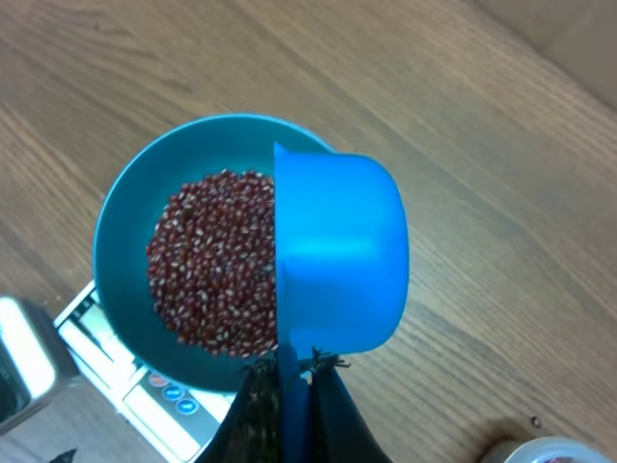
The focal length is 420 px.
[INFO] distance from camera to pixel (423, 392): 33.5 cm.
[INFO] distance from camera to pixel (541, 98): 39.1 cm.
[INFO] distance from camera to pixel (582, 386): 34.3 cm.
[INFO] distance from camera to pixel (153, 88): 37.1 cm.
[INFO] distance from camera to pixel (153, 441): 30.4 cm.
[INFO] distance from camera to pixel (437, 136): 37.8 cm.
